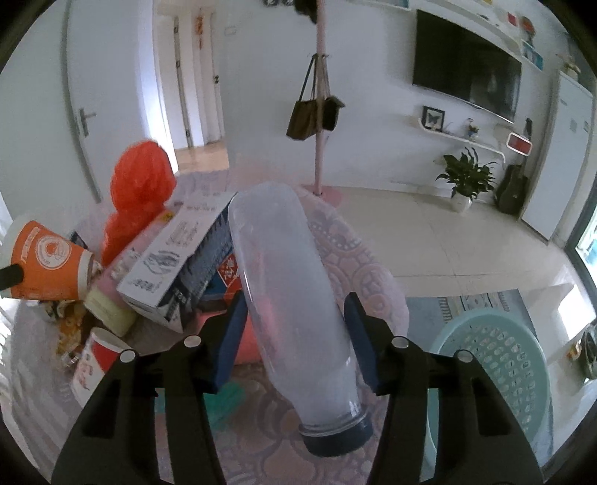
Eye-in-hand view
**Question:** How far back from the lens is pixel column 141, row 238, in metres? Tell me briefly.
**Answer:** Somewhere near 0.181 m.

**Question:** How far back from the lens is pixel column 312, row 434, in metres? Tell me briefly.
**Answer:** Somewhere near 0.083 m.

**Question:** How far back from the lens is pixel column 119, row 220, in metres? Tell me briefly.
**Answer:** Somewhere near 0.184 m.

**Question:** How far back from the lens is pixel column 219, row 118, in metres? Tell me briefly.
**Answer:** Somewhere near 2.788 m.

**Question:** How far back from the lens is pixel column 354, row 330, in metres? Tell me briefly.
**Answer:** Somewhere near 0.092 m.

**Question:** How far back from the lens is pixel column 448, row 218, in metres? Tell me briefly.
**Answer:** Somewhere near 1.503 m.

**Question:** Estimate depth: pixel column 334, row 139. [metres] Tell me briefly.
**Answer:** Somewhere near 1.544 m.

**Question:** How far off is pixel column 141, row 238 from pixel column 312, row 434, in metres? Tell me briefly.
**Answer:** That's roughly 0.207 m.

